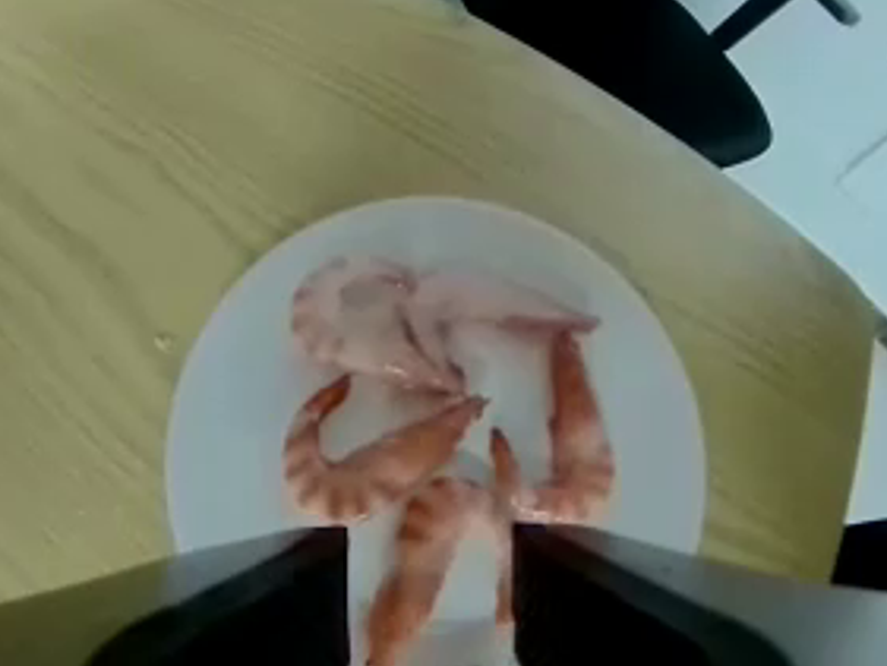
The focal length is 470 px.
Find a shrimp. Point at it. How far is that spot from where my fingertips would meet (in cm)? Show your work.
Where the fingertips would meet: at (459, 510), depth ≈ 11.0 cm
Shrimp: at (351, 323), depth ≈ 13.8 cm
Ahead = object depth − fingertip depth = 13.8 − 11.0 = 2.8 cm
Right of the fingertips ≈ -3.0 cm
Down from the fingertips ≈ -4.4 cm
Straight-line distance = √(ahead² + right² + down²) = √(2.8² + (-3.0)² + (-4.4)²) = 6.0 cm
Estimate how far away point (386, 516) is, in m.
0.12
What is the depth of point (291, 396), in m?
0.13
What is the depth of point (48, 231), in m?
0.14
